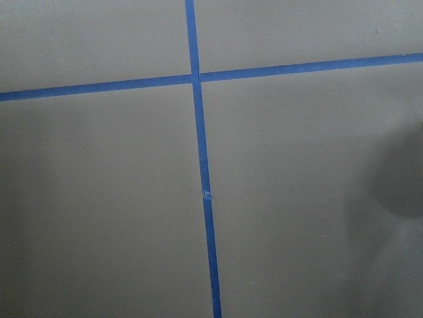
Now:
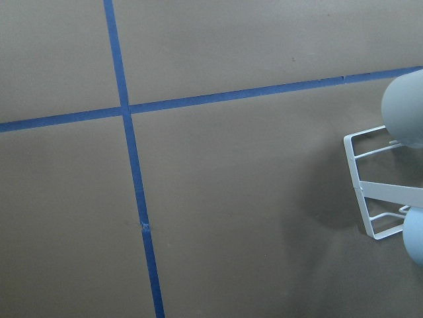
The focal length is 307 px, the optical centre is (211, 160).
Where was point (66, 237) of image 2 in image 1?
[133, 197]
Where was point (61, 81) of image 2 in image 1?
[136, 46]
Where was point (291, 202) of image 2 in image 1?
[357, 184]
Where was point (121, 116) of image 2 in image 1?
[190, 84]
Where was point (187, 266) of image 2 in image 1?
[244, 237]
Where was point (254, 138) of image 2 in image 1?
[324, 115]
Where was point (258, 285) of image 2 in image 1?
[313, 264]
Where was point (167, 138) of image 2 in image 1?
[234, 108]
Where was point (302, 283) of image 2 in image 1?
[360, 268]
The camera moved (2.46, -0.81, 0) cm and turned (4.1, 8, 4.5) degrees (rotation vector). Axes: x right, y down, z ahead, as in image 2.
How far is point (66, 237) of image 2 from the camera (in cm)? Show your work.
Match in image 1: (133, 197)
Lens distortion: small
With the camera's turn undone = (133, 197) rotated by (-4.1, -8, -4.5) degrees = (88, 230)
Parallax in x = 88 - 66 = 22 px
Pixels from centre = 88 - 211 = -123 px
Depth = (focal length * move right - pixels from centre * move ahead) / parallax = (307 * 2.46 - (-123) * 0) / 22 = (755.22 - 0) / 22 = 755.22 / 22 = 34.3 cm
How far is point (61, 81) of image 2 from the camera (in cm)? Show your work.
Match in image 1: (136, 46)
Lens distortion: small
With the camera's turn undone = (136, 46) rotated by (-4.1, -8, -4.5) degrees = (83, 74)
Parallax in x = 83 - 61 = 22 px
Pixels from centre = 83 - 211 = -128 px
Depth = (focal length * move right - pixels from centre * move ahead) / parallax = (307 * 2.46 - (-128) * 0) / 22 = (755.22 - 0) / 22 = 755.22 / 22 = 34.3 cm
